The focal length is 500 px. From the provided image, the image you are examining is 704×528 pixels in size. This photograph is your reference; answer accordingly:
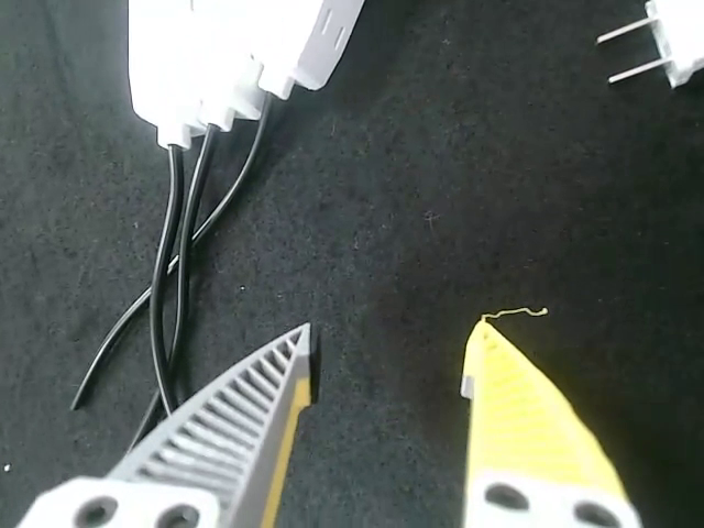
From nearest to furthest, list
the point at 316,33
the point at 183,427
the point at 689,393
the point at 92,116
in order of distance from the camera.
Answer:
the point at 183,427, the point at 689,393, the point at 316,33, the point at 92,116

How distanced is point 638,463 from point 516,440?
6.0 centimetres

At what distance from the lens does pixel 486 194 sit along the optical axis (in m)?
0.155

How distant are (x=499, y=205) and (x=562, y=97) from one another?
0.038 m

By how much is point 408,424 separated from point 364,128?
0.097 metres

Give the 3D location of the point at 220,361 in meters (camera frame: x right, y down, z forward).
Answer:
(-0.041, 0.035, 0.172)

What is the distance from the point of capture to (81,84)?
0.703 feet

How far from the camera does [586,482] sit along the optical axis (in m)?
0.082

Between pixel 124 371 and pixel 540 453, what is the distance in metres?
0.147

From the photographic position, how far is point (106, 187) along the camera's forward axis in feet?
0.657

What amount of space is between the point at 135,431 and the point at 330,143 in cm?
12.3

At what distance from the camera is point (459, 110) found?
163 millimetres

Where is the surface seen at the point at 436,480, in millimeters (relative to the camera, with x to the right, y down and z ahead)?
(28, 64, 146)

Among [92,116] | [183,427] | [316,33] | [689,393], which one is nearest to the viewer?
[183,427]

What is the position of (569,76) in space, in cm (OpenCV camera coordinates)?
(7.0, -5.6, 15.4)

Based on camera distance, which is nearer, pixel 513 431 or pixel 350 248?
pixel 513 431

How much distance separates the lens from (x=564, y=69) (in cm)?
15.5

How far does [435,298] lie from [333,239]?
3.9cm

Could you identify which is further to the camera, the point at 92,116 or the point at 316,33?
the point at 92,116

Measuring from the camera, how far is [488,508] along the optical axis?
7.8cm

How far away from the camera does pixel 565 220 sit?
147 mm

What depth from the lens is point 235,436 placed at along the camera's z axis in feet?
0.296

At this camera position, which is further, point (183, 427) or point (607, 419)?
point (607, 419)
